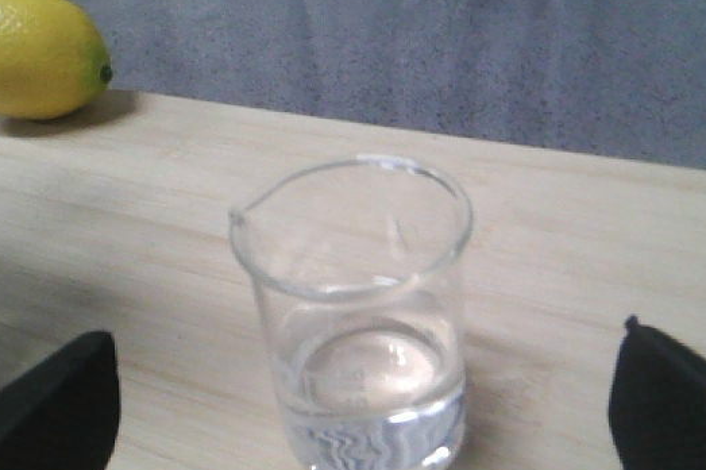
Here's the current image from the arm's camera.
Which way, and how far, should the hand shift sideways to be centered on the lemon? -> 15.0 cm left
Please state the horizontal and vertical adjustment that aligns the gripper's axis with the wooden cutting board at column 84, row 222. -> 10.6 cm left / 2.4 cm down
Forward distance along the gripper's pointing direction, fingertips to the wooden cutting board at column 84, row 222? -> 12.8 cm
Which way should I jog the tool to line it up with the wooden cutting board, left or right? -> Left
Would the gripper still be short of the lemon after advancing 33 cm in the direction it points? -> No
